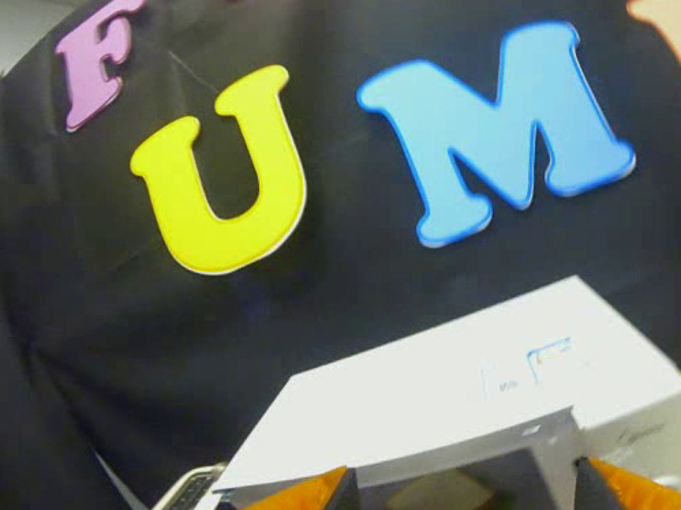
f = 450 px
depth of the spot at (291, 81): 62.1 centimeters
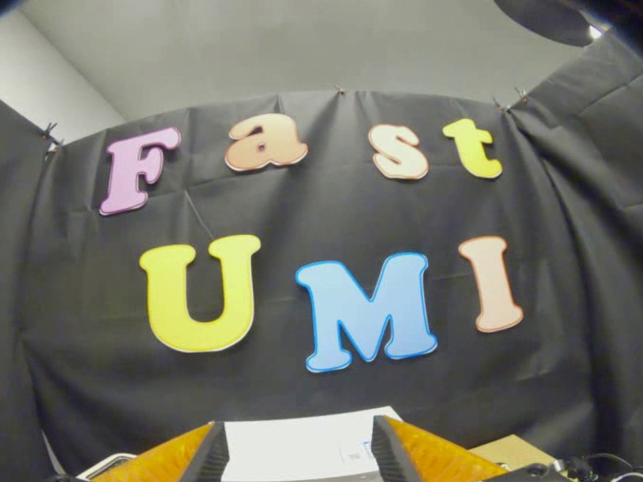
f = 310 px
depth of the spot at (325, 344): 72.2 centimeters
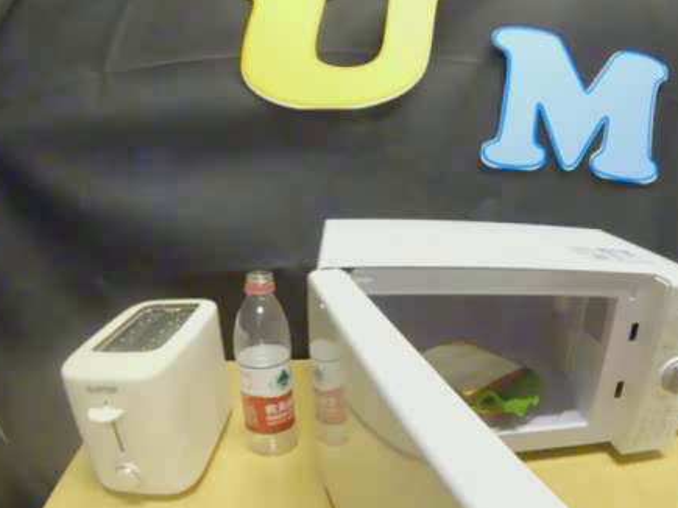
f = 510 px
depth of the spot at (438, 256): 51.7 centimeters
